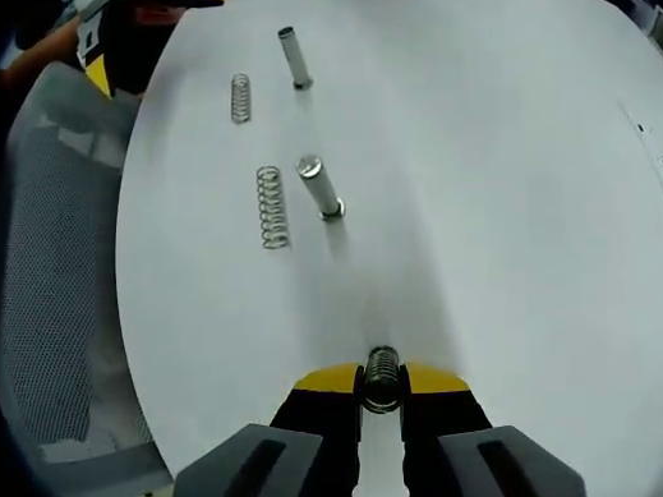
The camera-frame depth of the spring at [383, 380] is 10 centimeters.
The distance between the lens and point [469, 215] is 15 centimeters.
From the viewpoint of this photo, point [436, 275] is 15 centimeters away.
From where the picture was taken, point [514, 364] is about 13 centimeters away.
